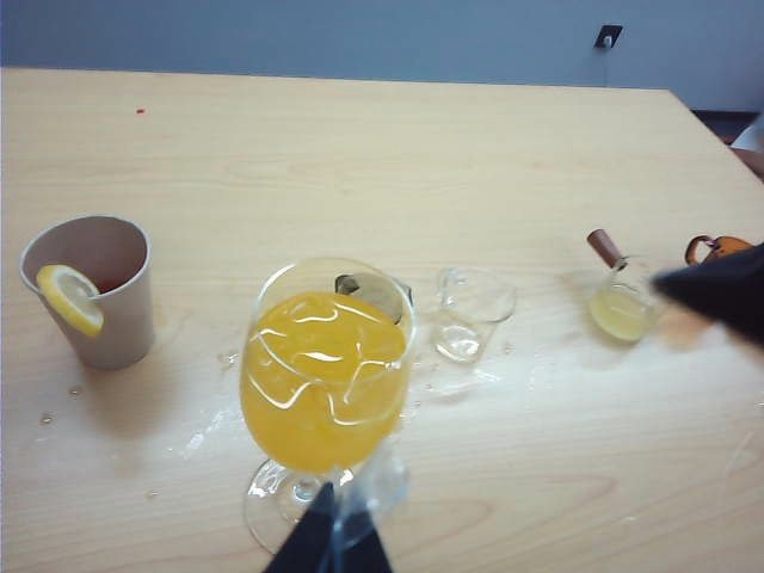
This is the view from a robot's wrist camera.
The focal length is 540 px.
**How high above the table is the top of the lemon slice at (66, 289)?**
~11.7cm

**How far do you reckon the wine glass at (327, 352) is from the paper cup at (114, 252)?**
~23.7cm

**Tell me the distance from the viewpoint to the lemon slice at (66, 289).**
~30.8cm

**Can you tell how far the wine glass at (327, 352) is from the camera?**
~23.6cm

